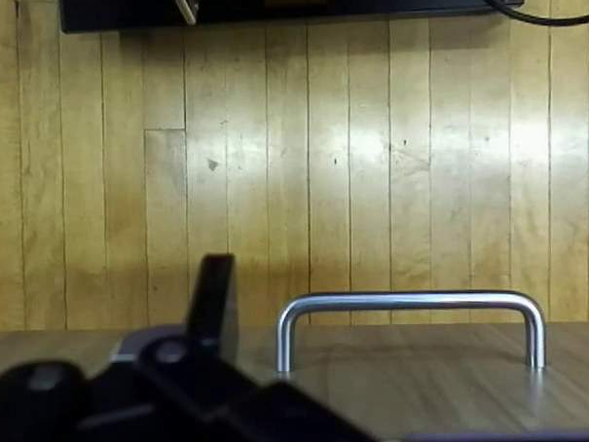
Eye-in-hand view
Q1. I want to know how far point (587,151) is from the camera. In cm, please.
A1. 101.7 cm

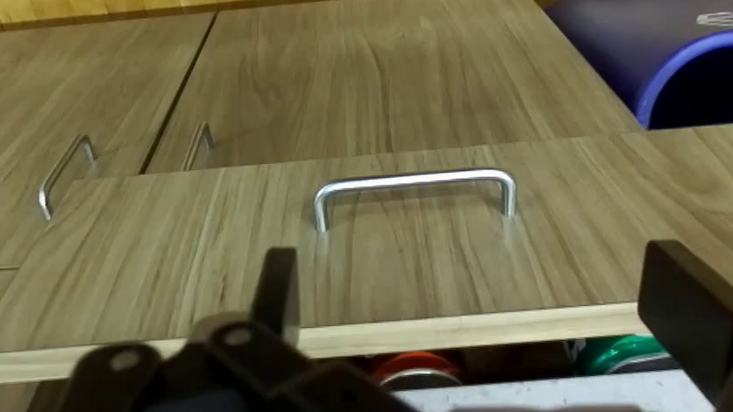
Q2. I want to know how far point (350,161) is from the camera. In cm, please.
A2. 39.0 cm

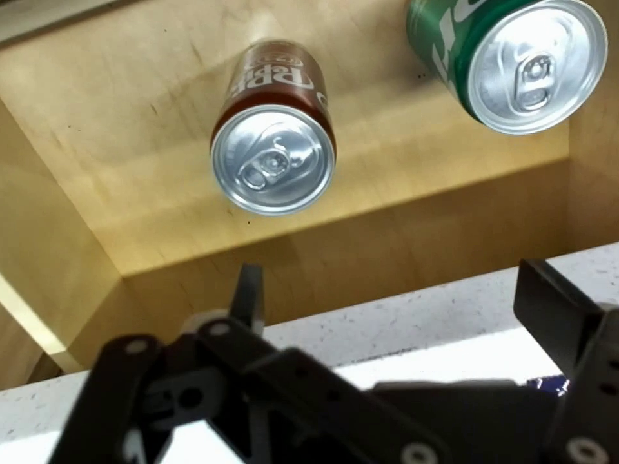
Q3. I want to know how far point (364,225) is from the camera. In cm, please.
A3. 34.7 cm

